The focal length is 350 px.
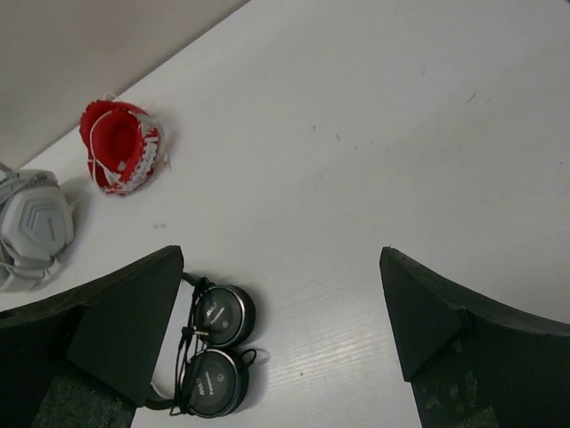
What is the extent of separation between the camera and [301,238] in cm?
39.9

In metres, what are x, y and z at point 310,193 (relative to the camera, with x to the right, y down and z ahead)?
(0.021, -0.022, 0.412)

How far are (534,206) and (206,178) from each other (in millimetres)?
386

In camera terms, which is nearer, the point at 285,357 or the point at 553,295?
the point at 553,295

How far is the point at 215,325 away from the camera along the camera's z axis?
0.37m

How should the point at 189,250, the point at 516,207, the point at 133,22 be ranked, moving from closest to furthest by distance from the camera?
the point at 516,207 → the point at 189,250 → the point at 133,22

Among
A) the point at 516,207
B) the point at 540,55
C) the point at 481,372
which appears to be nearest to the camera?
the point at 481,372

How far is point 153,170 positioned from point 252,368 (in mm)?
332

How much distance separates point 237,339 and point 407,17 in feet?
1.41

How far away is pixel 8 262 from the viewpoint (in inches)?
20.67

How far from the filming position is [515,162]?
0.33 meters

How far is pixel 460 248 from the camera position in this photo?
0.32 m

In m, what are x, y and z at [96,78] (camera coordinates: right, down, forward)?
(-0.348, -0.235, 0.614)

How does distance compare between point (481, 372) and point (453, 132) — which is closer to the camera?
point (481, 372)

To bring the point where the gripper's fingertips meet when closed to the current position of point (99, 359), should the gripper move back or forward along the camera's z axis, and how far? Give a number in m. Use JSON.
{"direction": "back", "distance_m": 0.062}

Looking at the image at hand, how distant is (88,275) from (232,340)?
311mm

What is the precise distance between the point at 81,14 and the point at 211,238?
15.52 inches

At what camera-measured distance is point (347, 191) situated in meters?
0.39

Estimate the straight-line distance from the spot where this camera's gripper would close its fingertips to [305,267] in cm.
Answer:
24.2

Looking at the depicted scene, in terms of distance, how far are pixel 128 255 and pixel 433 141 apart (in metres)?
0.44

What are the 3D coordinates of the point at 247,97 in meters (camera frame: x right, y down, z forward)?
(-0.066, -0.165, 0.506)

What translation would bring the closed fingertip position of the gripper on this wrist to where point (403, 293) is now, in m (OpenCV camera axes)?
(0.044, 0.009, -0.029)

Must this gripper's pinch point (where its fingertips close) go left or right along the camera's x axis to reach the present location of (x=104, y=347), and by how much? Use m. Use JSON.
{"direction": "left", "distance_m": 0.043}

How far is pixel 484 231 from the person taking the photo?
0.32 metres

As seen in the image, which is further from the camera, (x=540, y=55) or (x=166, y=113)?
(x=166, y=113)

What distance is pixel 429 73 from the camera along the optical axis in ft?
1.29

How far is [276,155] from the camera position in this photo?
1.478 feet
